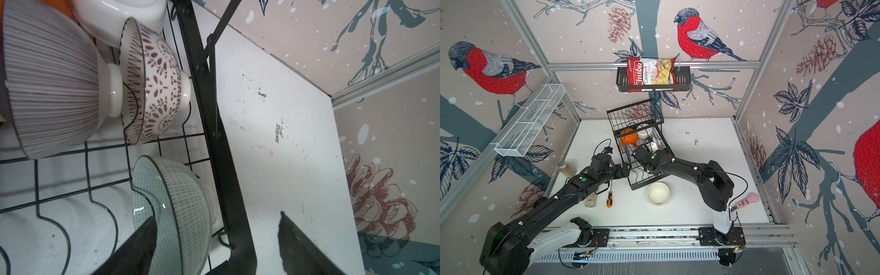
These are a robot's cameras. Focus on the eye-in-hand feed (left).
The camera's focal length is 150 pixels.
**What's the left-right, up-down, front-back correction to get the jaws on the teal bowl at pixel x=181, y=209 in centimeters? Answer in JSON. Use signs: + is right and up and forward.**
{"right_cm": -2.4, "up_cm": 0.0, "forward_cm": 0.9}

